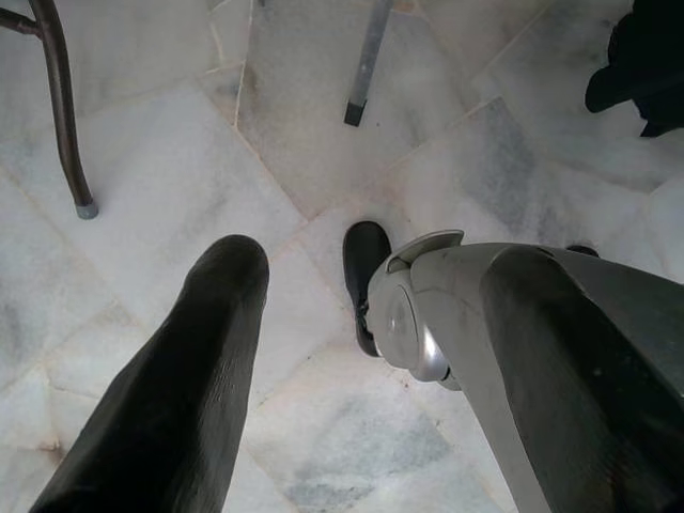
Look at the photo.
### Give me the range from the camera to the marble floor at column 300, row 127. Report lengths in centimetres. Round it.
About 58 centimetres.

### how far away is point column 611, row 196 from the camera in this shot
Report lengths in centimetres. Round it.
The depth is 60 centimetres.

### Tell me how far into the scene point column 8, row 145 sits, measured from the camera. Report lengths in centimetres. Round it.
56 centimetres from the camera.

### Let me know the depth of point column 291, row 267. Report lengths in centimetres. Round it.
Around 59 centimetres.

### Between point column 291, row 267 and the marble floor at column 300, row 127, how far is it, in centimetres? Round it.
They're about 19 centimetres apart.

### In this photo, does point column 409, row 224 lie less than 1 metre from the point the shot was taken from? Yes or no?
Yes

